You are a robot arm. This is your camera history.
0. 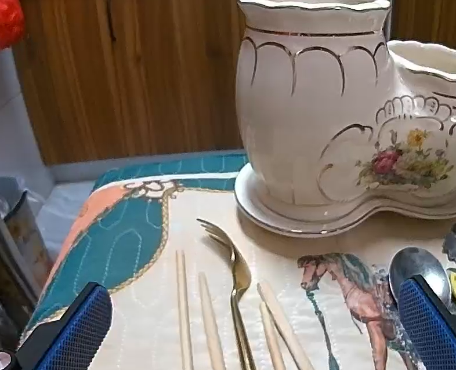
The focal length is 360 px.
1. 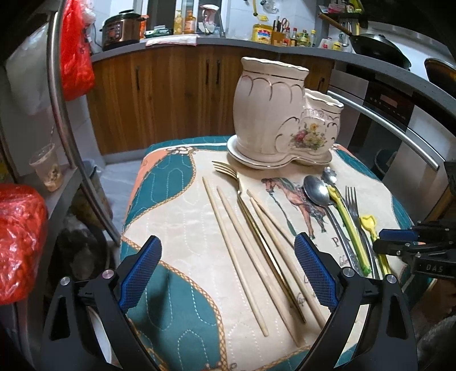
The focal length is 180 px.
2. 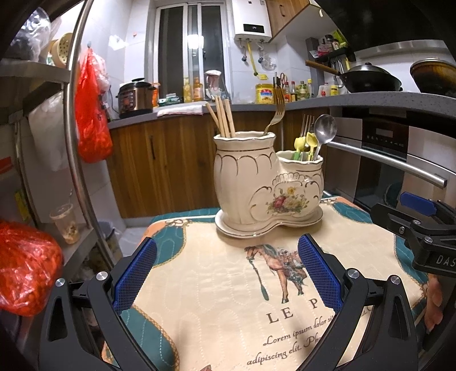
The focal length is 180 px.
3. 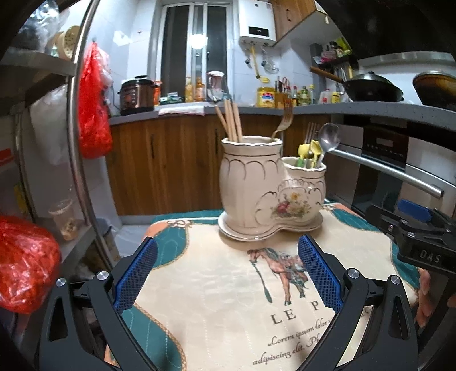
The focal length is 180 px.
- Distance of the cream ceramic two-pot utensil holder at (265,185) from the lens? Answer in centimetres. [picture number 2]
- roughly 21.6 cm
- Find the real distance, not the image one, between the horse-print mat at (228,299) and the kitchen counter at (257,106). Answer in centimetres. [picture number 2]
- roughly 104.7 cm
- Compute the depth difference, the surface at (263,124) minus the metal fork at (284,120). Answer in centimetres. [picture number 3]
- roughly 81.3 cm
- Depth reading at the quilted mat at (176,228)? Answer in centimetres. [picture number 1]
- roughly 16.7 cm
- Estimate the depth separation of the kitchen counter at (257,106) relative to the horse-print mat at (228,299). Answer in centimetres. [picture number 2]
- roughly 82.2 cm
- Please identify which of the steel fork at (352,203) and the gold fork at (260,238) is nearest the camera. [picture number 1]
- the gold fork
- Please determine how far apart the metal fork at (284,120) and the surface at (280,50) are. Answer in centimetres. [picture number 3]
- roughly 170.2 cm
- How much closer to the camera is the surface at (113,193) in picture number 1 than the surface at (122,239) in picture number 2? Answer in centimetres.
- 16.9 cm
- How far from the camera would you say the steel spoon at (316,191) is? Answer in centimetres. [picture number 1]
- roughly 21.2 cm
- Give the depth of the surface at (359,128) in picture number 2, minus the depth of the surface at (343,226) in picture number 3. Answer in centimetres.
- 16.6 cm
